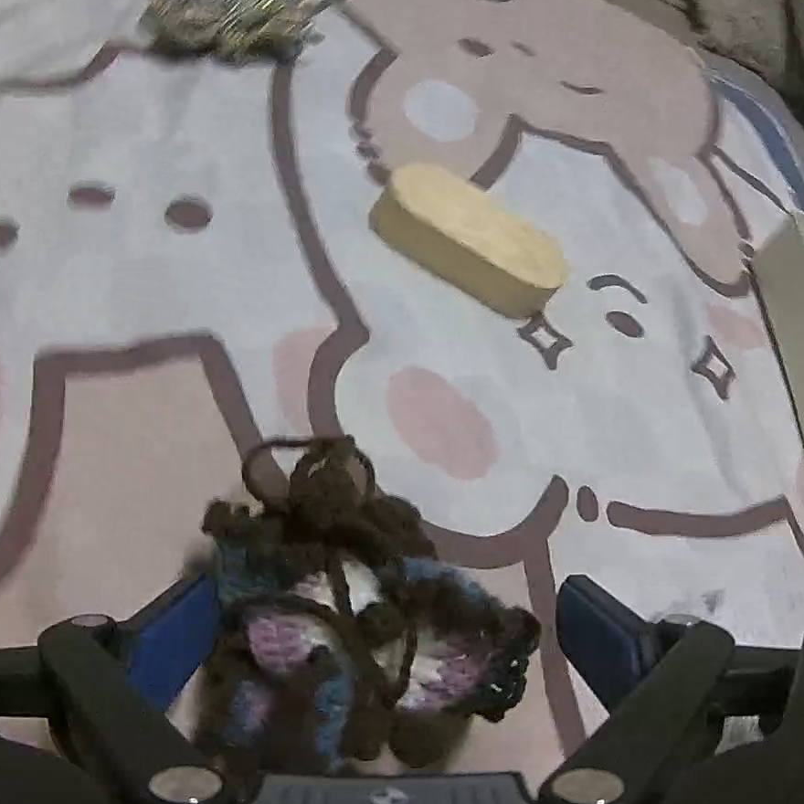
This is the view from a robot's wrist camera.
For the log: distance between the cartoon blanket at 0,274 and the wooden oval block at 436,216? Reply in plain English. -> Somewhere around 18.0 cm.
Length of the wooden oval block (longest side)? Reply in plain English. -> 8.6 cm or so.
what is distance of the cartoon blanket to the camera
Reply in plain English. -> The depth is 22.3 cm.
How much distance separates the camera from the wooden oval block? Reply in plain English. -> About 28.3 cm.
